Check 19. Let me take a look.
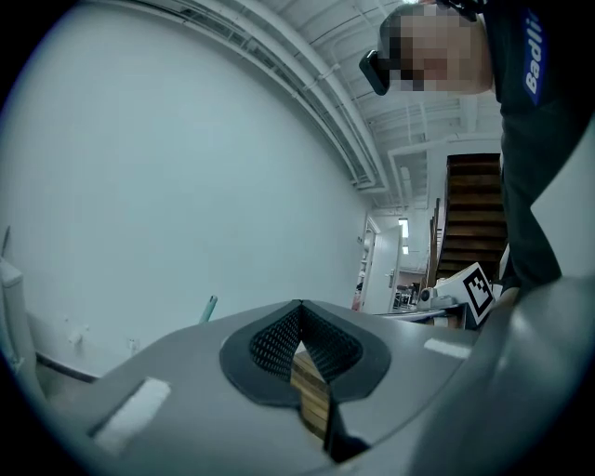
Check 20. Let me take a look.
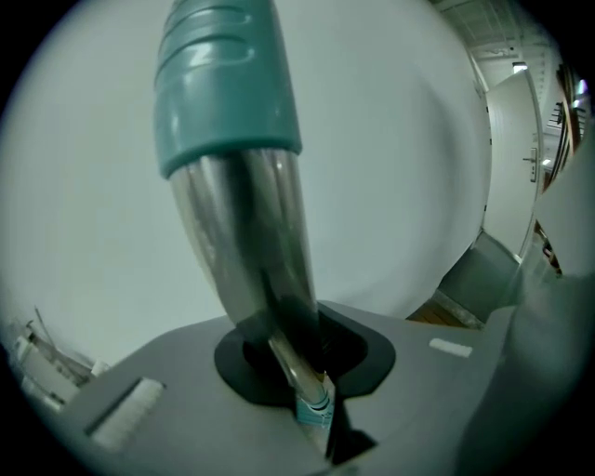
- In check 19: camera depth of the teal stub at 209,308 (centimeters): 33
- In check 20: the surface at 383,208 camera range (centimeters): 25
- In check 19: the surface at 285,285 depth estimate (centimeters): 109
